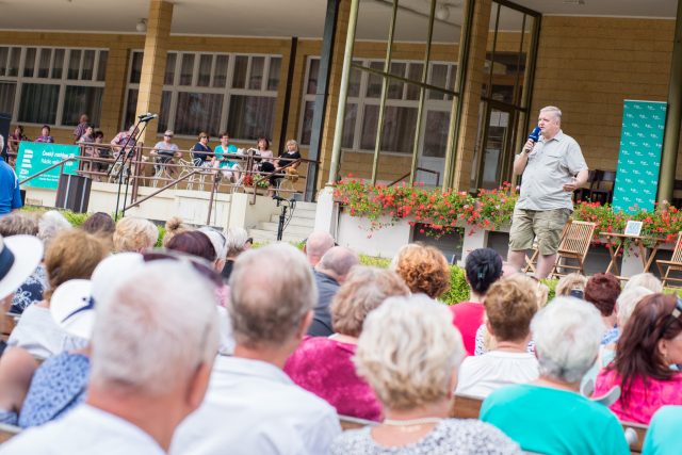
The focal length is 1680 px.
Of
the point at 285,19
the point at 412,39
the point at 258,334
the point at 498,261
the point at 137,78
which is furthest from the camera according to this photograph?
the point at 137,78

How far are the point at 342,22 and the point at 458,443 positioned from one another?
25.2 metres

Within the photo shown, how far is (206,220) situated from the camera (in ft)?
84.5

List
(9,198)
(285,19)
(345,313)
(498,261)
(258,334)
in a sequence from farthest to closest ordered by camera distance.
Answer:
(285,19) > (9,198) > (498,261) > (345,313) > (258,334)

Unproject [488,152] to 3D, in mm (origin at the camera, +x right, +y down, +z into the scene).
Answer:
(2451, -1239, 27966)

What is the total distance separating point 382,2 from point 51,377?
71.2 ft

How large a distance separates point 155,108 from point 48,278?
83.7 ft

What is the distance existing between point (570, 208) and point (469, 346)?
6279 mm

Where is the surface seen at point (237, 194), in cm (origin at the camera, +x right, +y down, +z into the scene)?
(-156, -50, 2528)

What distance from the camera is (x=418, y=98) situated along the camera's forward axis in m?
26.3

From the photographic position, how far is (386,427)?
3.55 m

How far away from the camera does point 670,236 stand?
19.0 metres

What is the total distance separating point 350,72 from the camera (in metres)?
23.9

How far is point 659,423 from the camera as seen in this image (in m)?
4.59

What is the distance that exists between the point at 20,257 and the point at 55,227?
11.5 feet

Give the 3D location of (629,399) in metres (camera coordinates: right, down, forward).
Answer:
(0.95, 0.57, 5.56)

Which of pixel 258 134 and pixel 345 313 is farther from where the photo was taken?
pixel 258 134

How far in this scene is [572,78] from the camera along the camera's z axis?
29.4 meters

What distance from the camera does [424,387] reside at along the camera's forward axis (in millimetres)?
3470

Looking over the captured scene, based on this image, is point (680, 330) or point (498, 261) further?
point (498, 261)

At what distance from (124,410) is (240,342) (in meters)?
1.37

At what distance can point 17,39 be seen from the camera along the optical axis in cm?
4191
